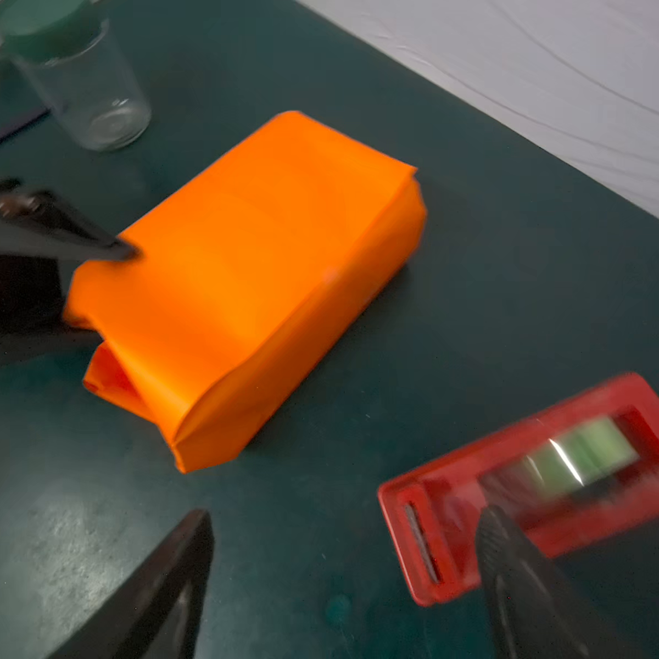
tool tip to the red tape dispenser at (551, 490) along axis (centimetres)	7.0
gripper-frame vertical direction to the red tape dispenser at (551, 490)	down
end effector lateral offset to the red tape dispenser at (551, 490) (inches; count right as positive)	4.3
